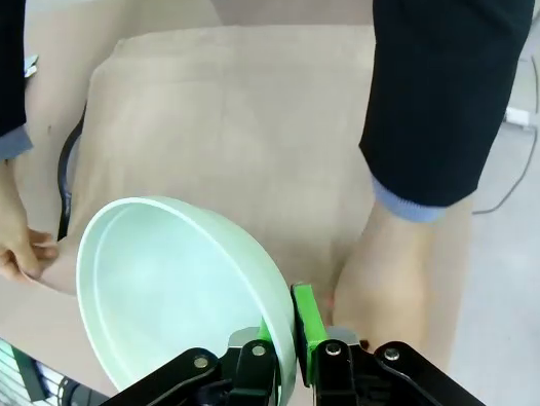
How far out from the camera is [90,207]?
17.88 inches

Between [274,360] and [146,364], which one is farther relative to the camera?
[146,364]

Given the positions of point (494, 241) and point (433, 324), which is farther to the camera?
point (494, 241)

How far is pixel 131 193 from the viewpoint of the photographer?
44.4 cm

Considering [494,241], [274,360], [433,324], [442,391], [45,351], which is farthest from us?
[494,241]

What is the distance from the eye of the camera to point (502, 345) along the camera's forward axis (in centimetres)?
107.9

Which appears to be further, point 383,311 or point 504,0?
point 383,311

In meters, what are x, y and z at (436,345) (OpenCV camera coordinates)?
(0.175, 0.151, 0.346)

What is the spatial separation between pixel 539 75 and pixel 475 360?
3.717ft

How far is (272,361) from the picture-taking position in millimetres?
101

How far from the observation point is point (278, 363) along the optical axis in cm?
10.8

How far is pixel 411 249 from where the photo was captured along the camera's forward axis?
10.47 inches

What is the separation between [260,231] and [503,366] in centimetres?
121.5

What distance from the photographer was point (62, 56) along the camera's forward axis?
52.1 centimetres

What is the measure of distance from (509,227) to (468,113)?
1.20 m

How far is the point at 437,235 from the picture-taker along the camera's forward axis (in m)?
0.36

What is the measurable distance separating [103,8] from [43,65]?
0.469 feet

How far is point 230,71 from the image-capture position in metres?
0.43

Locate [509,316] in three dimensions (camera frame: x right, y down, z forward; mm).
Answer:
(848, 406, 1089)

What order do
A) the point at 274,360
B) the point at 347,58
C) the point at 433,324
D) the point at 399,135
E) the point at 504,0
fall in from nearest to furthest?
1. the point at 274,360
2. the point at 504,0
3. the point at 399,135
4. the point at 433,324
5. the point at 347,58

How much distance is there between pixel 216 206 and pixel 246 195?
0.04 metres

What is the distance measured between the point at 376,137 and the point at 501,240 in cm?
117.9

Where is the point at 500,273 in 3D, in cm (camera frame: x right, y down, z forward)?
(80.9, 25.2, 112.1)
